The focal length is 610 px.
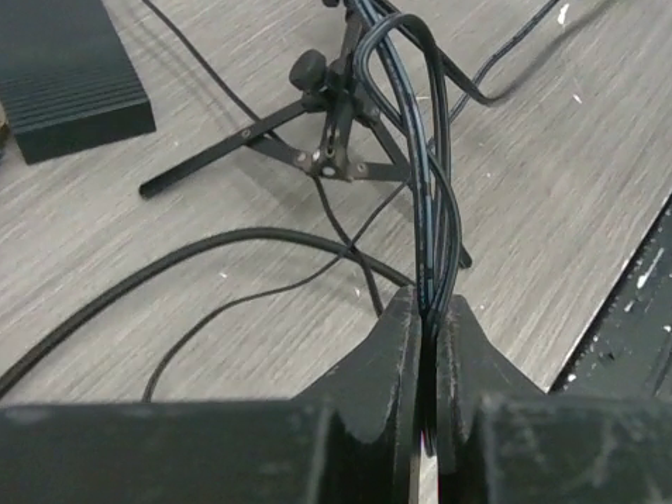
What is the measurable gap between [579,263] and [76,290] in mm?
281

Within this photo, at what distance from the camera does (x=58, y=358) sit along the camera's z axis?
0.304 meters

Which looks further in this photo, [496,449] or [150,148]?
[150,148]

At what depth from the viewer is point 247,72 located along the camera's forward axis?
1.276 ft

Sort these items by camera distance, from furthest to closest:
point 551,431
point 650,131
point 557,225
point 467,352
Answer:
point 650,131 > point 557,225 > point 467,352 > point 551,431

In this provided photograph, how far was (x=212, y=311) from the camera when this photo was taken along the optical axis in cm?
32.2

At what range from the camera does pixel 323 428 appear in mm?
36

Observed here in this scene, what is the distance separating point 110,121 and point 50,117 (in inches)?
1.09

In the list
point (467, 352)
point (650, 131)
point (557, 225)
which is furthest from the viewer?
point (650, 131)

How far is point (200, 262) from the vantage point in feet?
1.094

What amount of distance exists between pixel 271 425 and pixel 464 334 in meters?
0.075

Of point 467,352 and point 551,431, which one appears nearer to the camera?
point 551,431

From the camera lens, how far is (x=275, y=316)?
0.326m

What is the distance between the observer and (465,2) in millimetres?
451

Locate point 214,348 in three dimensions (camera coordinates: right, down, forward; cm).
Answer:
(-5.8, 4.7, 31.5)

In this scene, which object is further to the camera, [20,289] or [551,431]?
[20,289]

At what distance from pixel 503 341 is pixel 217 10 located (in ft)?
0.912

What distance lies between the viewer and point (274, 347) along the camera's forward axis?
31.9cm

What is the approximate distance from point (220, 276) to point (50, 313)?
78 mm

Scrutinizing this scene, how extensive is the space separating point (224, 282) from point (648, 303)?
257mm

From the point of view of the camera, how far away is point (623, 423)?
0.032 m

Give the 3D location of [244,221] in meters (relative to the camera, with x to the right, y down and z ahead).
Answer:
(-0.048, -0.017, 0.346)

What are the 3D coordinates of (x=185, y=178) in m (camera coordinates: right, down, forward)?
(-0.081, -0.041, 0.352)
